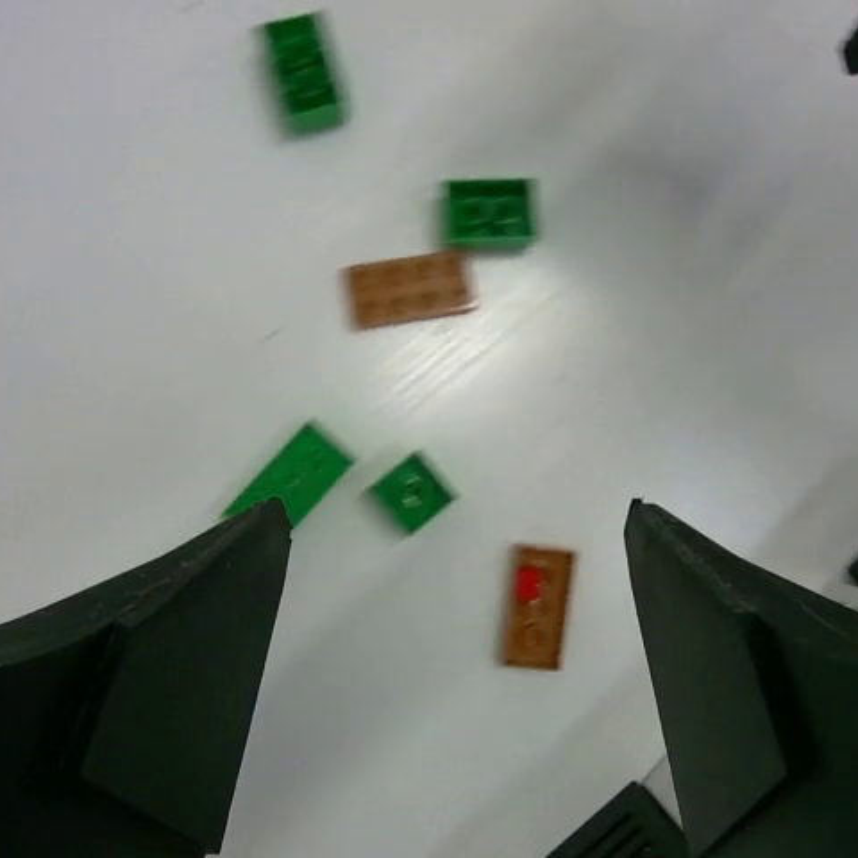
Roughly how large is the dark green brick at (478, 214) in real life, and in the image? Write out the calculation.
Real size ~ 4.5 cm
Edges: (444, 214), (533, 214)
Size in the image = 533 - 444 = 89 px
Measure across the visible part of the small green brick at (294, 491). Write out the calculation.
Real size ~ 3.1 cm
Edges: (266, 465), (312, 507)
Size in the image = sqrt((312 - 266)**2 + (507 - 465)**2) = 62 px
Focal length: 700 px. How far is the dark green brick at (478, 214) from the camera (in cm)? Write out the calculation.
Depth = focal length * real size / size in the image = 700 * 4.5 / 89 = 35.4 cm
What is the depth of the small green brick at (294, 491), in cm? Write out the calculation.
Depth = focal length * real size / size in the image = 700 * 3.1 / 62 = 35.0 cm
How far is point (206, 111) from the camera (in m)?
0.35
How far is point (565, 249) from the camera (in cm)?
37.9
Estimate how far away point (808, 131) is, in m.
0.40
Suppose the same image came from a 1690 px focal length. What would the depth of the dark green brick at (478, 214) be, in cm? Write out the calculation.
Depth = focal length * real size / size in the image = 1690 * 4.5 / 89 = 85.4 cm
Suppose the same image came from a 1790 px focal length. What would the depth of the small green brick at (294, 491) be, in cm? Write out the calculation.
Depth = focal length * real size / size in the image = 1790 * 3.1 / 62 = 89.5 cm
